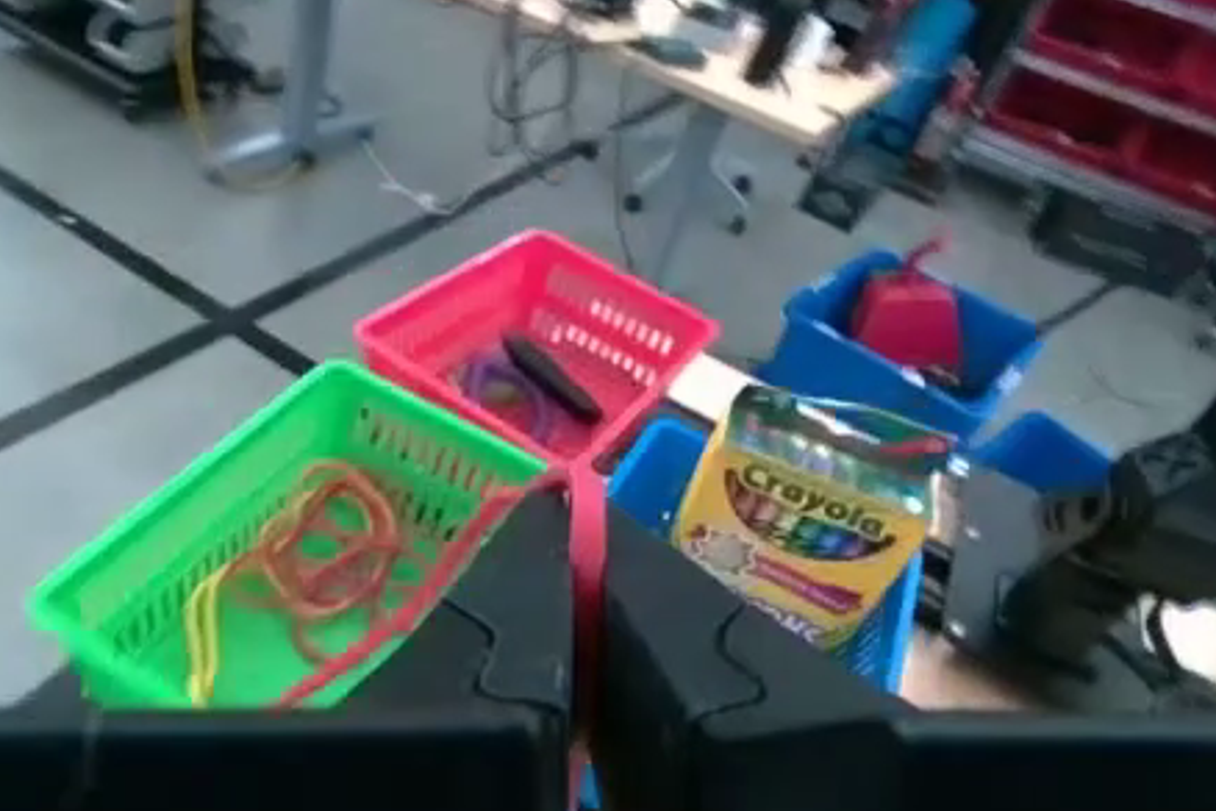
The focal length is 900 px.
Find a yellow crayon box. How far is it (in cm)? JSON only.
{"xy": [803, 515], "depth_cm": 30.1}
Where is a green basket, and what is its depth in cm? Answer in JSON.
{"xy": [106, 601], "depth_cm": 27.2}
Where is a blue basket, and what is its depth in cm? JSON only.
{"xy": [651, 481], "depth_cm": 35.8}
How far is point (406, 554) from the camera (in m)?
0.355
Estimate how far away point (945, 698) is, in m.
0.539
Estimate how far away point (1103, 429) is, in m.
2.585
